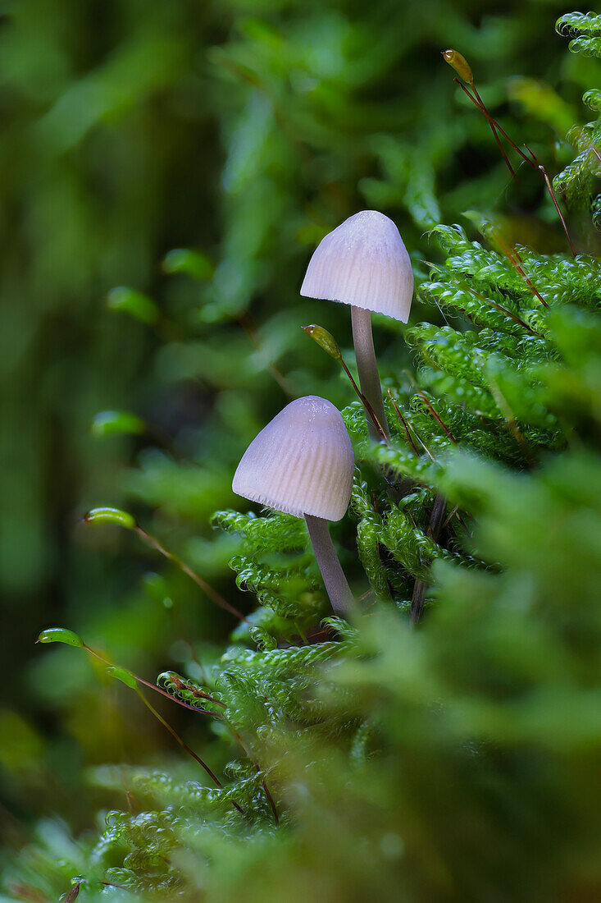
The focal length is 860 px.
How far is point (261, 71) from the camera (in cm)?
8.3
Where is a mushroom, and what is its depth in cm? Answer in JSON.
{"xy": [364, 286], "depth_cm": 5.9}
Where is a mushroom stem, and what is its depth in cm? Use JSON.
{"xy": [367, 368], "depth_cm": 6.5}
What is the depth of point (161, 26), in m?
0.09
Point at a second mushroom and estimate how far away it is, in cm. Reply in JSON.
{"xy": [304, 479], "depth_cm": 5.6}
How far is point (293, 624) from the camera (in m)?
0.07
